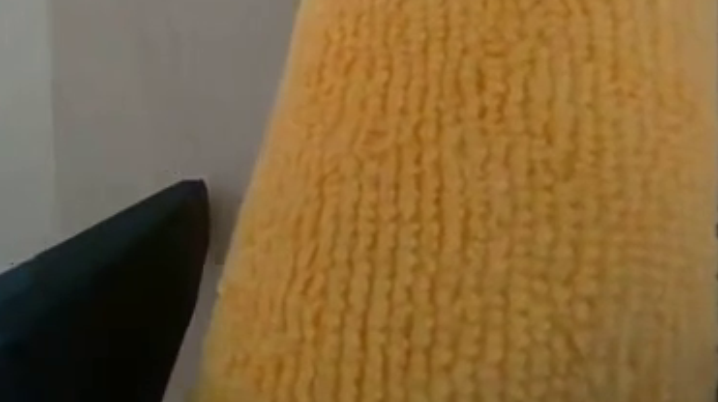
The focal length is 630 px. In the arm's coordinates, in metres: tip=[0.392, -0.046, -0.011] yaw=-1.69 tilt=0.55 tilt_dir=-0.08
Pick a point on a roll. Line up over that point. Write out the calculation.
Roll: at (511, 60)
Spot straight below the gripper: (410, 225)
Error right in the image ≈ 0.010 m
Error up in the image ≈ 0.018 m
Image right, in the arm's axes = (cos(yaw), sin(yaw)) = (cos(-1.69), sin(-1.69)) = (-0.119, -0.993)
Image up, in the arm's axes = (-sin(yaw), cos(yaw)) = (0.993, -0.119)
Move = error right · image right + error up · image up = 0.010 · (-0.119, -0.993) + 0.018 · (0.993, -0.119) = (0.017, -0.012) m
Target = tip + move = (0.392, -0.046) + (0.017, -0.012) = (0.409, -0.058) m
Distance to move = √(0.017² + (-0.012)²) = 0.021 m
Already lined up (within 0.02 m)? 0.021 ≥ 0.02, so no
